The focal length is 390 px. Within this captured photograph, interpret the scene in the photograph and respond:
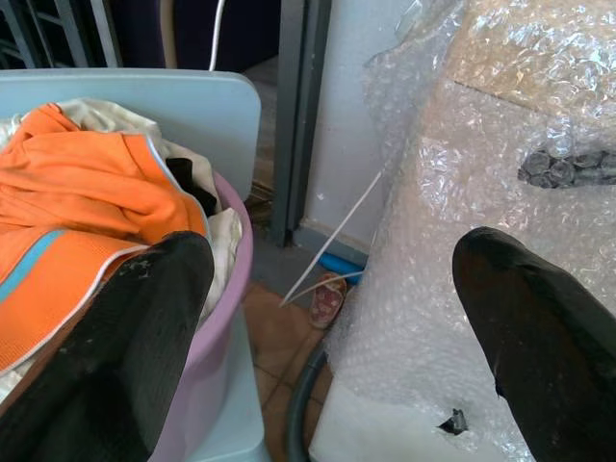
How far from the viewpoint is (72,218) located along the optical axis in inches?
10.58

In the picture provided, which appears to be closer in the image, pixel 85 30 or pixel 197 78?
pixel 197 78

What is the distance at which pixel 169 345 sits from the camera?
0.247 feet

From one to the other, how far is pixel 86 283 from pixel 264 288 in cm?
80.1

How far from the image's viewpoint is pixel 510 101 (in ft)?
0.58

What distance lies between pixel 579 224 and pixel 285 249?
99.0 centimetres

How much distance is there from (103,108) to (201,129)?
0.376 ft

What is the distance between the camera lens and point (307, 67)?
83.2 centimetres

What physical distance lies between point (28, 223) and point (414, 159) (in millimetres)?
262

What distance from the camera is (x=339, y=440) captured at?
527 mm

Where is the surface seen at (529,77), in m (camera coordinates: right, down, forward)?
(0.095, -0.066, 0.169)

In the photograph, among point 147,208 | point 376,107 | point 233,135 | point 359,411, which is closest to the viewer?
point 376,107

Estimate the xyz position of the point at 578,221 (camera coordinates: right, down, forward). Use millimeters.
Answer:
(126, -3, 182)

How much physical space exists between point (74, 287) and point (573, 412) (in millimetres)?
266

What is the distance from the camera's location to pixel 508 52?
0.17 meters

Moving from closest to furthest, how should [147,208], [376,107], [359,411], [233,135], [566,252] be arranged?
[566,252], [376,107], [147,208], [359,411], [233,135]

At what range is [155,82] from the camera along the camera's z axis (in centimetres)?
43.3

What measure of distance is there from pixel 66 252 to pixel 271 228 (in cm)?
90.0

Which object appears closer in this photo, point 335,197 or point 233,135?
point 233,135

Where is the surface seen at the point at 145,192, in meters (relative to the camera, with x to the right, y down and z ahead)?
(-0.125, -0.027, 0.295)

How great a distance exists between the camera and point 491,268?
85 millimetres

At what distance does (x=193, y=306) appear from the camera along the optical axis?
0.09 meters

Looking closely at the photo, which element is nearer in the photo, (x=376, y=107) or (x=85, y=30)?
(x=376, y=107)
